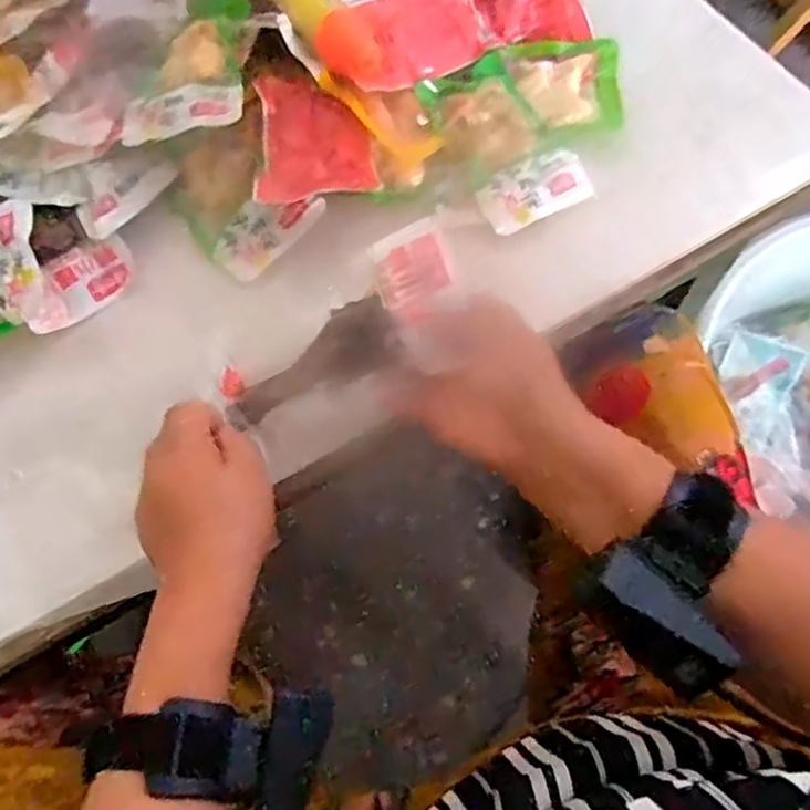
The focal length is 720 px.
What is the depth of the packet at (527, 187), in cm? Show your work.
Opposite edges: (482, 214), (584, 167)
Real size ≈ 7.4 cm
Apparent size = √((584 − 482)² + (214 − 167)²) = 112 px
Depth = focal length × real size ÷ apparent size = 720 × 7.4 ÷ 112 = 47.6 cm
